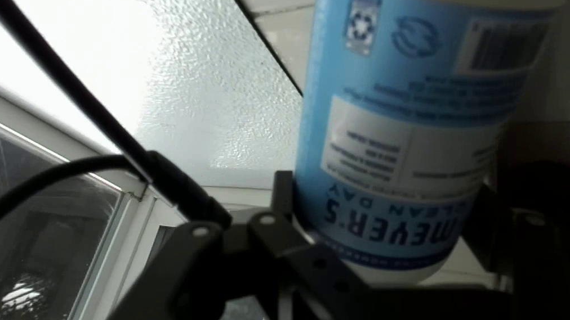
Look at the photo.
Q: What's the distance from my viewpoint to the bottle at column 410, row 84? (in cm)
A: 10.1 cm.
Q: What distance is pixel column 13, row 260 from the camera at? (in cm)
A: 46.5 cm.
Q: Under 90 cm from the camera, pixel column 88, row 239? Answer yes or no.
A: Yes.
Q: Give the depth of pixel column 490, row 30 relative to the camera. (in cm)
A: 9.2 cm.
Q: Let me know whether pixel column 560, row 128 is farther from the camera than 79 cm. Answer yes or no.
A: No.
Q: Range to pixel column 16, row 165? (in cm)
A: 45.7 cm.
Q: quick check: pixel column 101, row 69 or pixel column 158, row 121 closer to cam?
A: Pixel column 101, row 69.
